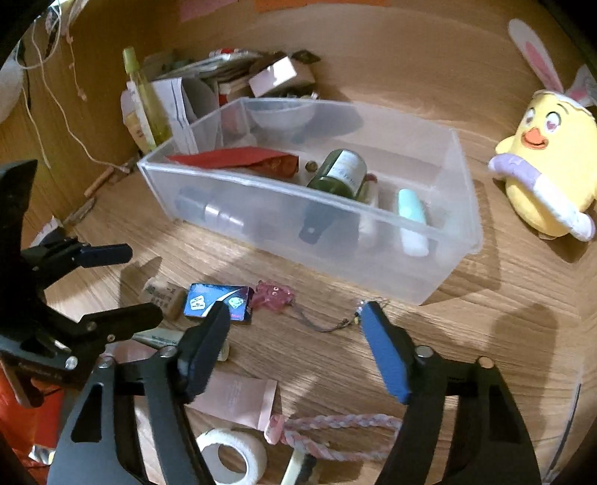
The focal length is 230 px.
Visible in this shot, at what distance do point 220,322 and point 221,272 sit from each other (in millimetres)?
87

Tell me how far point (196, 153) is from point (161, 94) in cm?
15.6

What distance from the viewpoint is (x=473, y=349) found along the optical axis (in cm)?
11.3

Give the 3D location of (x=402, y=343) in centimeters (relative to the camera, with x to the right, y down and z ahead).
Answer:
(4.1, 3.6, 7.6)

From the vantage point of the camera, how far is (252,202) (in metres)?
0.14

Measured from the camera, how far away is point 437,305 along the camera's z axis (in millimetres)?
139

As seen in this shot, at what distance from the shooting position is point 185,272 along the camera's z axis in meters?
0.18

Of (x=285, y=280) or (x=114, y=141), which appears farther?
(x=114, y=141)

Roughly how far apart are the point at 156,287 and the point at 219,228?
74 mm

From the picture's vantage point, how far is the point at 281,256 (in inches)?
7.04

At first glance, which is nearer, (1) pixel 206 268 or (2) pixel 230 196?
(2) pixel 230 196

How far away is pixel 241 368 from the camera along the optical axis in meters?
0.13

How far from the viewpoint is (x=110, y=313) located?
0.10 meters

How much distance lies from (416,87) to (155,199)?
1.271 ft

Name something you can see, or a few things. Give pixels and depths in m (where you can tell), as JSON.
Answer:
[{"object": "pink charm", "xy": [273, 295], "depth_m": 0.158}, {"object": "white tape roll", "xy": [233, 453]}, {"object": "translucent bin", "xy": [298, 224], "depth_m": 0.133}, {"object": "blue Max box", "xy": [216, 296]}, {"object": "green bottle", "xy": [337, 174], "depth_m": 0.167}, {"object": "pink sachet", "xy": [239, 397], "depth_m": 0.110}]

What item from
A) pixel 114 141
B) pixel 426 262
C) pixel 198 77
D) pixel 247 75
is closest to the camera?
pixel 426 262

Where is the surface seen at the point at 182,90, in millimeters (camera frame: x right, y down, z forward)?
(-141, -199, 214)

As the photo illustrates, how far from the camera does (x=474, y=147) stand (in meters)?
0.24
